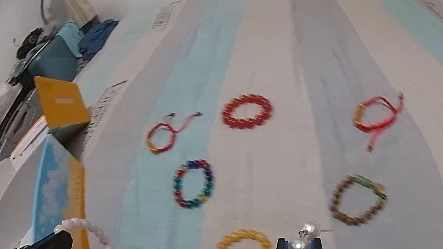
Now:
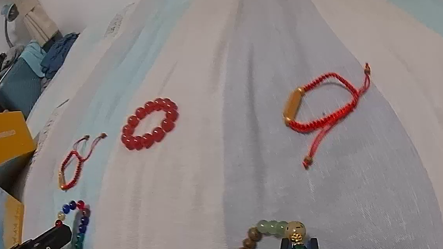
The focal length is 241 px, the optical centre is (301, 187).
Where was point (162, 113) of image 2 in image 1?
[258, 105]
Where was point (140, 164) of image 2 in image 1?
[245, 139]
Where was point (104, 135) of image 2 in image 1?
[199, 114]
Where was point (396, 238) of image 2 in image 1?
[418, 191]
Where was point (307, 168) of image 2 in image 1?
[369, 151]
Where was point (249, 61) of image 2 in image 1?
[321, 78]
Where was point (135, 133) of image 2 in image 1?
[235, 116]
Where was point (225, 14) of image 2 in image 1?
[286, 31]
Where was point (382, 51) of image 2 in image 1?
[410, 83]
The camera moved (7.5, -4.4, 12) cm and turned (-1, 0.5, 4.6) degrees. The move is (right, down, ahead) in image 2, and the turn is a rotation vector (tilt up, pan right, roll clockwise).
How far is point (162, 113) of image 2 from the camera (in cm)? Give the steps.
Match in image 1: (258, 105)
Lens distortion: too large to triangulate
Estimated depth ≈ 22.6 cm
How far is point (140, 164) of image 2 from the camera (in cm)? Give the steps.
Match in image 1: (245, 139)
Lens distortion: too large to triangulate
Estimated depth ≈ 19.6 cm
